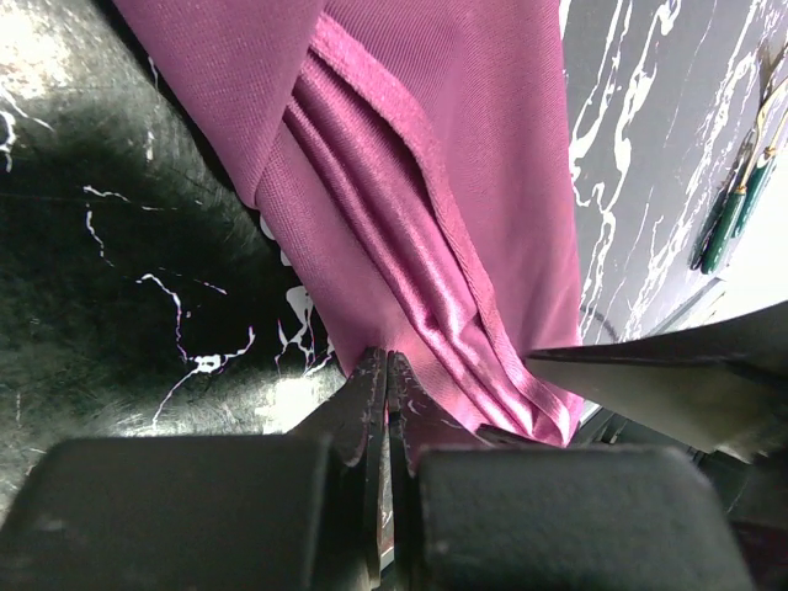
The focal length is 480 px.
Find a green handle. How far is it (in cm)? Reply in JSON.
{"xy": [712, 257], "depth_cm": 43.0}
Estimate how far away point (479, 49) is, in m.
0.13
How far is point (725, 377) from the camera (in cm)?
12.0
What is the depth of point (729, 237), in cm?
43.8
